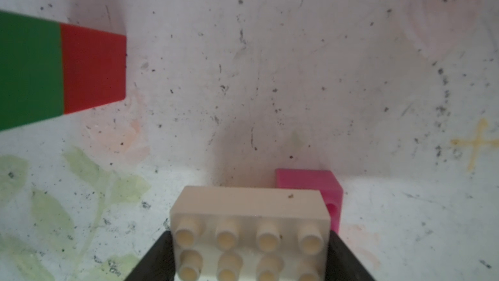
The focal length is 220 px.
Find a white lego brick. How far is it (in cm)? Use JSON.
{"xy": [243, 232], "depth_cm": 8.5}
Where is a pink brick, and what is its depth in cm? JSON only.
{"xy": [316, 179], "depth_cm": 11.4}
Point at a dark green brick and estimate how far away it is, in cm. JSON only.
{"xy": [4, 88], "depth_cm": 6.1}
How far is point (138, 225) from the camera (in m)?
0.138
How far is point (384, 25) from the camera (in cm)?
10.5
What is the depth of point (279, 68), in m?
0.112
